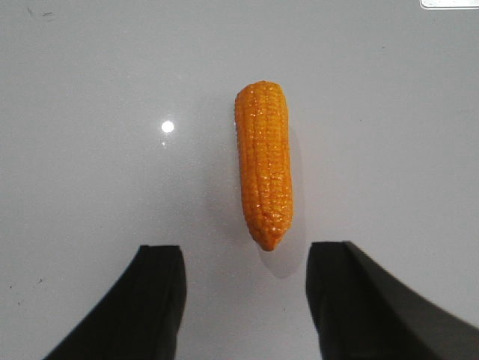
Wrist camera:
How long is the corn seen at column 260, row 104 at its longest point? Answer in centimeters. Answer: 13 cm
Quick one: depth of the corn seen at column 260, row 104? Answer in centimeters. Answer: 29 cm
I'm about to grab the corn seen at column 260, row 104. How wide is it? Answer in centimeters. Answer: 4 cm
